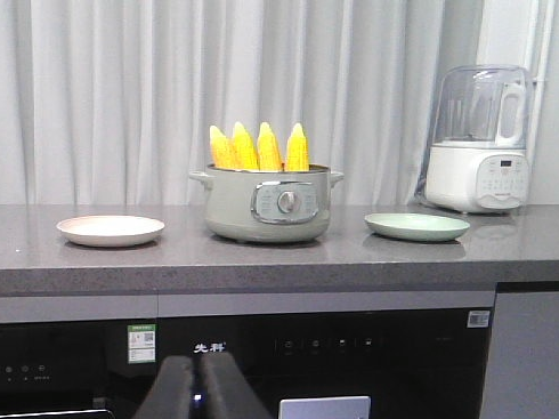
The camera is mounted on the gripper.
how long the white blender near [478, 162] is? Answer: 360 millimeters.
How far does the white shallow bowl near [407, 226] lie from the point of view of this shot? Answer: 1203 millimeters.
